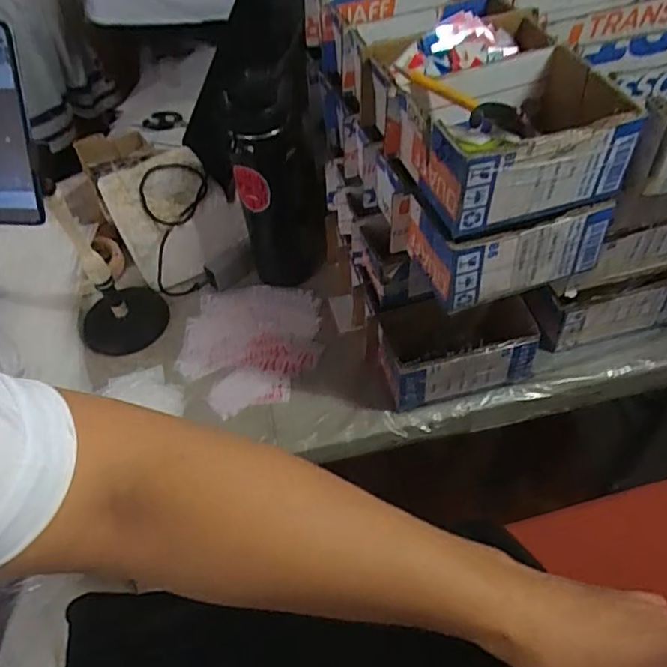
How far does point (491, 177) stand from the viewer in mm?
427

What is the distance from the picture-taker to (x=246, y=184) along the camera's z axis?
0.68m

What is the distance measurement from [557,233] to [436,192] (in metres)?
0.11

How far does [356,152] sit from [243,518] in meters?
0.46

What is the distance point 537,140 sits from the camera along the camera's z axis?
41.5 centimetres

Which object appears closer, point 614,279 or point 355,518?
point 355,518

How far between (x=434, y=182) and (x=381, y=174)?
0.409 ft

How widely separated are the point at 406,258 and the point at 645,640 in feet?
1.24

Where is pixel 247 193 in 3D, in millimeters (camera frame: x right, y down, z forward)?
(-101, -165, 698)

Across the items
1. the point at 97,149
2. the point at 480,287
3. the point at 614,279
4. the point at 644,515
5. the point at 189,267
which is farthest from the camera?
the point at 97,149

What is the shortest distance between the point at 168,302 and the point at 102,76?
50.90 inches

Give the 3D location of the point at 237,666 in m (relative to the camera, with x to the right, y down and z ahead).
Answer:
(-0.062, 0.214, 0.380)

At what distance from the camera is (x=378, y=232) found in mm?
645

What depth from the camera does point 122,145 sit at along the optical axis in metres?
1.00

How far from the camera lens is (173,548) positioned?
0.939 feet

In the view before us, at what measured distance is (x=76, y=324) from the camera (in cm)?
78.3

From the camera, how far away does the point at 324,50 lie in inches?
25.16

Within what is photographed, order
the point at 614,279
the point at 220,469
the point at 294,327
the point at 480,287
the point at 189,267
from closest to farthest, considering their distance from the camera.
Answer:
the point at 220,469 < the point at 480,287 < the point at 614,279 < the point at 294,327 < the point at 189,267

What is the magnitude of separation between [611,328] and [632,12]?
32.3 cm

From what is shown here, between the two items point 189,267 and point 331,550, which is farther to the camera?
point 189,267

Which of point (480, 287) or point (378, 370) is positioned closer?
point (480, 287)

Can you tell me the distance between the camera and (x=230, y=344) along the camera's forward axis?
2.421 ft

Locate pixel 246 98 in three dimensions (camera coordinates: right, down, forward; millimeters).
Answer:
(-108, -293, 738)
